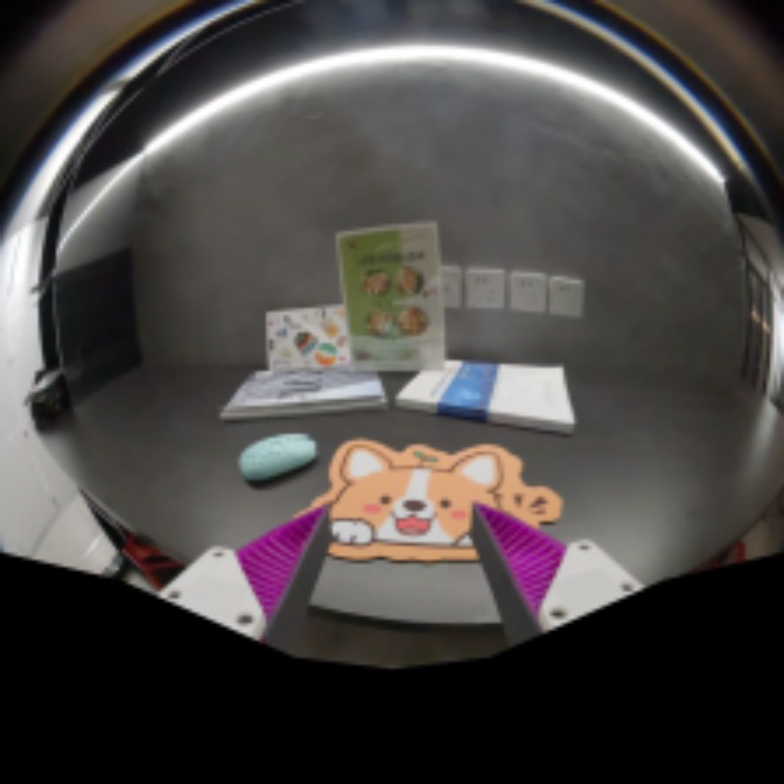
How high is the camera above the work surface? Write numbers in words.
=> nine inches
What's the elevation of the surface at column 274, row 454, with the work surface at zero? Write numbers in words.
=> one inch
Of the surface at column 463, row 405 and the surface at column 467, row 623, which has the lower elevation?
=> the surface at column 467, row 623
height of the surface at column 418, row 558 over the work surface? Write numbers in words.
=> zero inches
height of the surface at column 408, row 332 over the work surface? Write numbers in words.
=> four inches
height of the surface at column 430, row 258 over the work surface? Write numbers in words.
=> ten inches
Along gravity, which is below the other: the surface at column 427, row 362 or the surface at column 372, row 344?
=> the surface at column 427, row 362
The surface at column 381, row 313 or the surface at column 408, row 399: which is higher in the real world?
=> the surface at column 381, row 313
